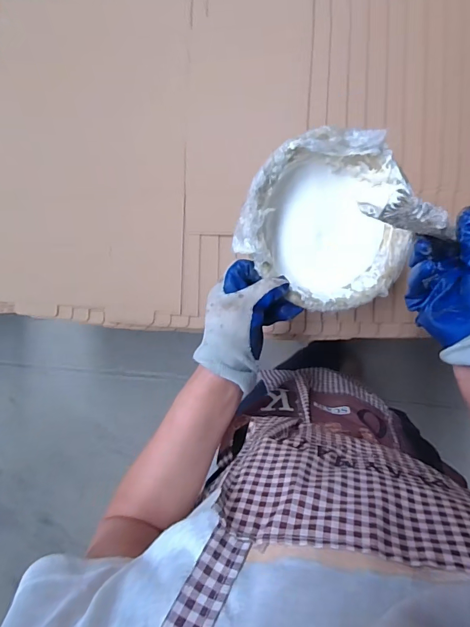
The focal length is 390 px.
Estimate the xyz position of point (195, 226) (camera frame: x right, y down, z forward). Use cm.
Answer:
(-6.4, -14.1, 63.5)

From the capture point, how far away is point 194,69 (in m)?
0.62

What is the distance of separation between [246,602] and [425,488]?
160mm

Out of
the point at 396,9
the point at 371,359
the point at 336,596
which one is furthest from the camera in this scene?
the point at 371,359

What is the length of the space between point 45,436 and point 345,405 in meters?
1.48

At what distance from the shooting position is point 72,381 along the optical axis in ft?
5.28

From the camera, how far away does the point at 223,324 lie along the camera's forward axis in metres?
0.39

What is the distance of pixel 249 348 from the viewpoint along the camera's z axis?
39.3cm

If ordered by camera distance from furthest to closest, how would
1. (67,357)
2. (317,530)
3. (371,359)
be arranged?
(67,357), (371,359), (317,530)

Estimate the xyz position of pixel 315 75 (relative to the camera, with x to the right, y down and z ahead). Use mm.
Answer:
(119, -350, 576)

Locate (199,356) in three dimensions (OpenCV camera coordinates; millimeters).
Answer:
(-36, 44, 396)

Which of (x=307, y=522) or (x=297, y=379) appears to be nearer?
(x=307, y=522)

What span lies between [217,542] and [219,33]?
0.68 m

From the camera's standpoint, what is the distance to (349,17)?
0.57 m

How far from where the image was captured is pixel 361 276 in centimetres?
47.6

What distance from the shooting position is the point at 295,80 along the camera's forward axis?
0.58 meters

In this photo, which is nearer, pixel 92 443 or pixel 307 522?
pixel 307 522

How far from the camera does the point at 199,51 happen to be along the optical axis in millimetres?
613

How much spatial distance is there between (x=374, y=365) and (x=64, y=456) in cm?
131.3

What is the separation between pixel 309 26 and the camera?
57.5cm

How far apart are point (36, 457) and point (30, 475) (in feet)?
0.36

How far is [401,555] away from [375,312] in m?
0.42

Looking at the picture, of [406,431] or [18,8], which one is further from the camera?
[18,8]
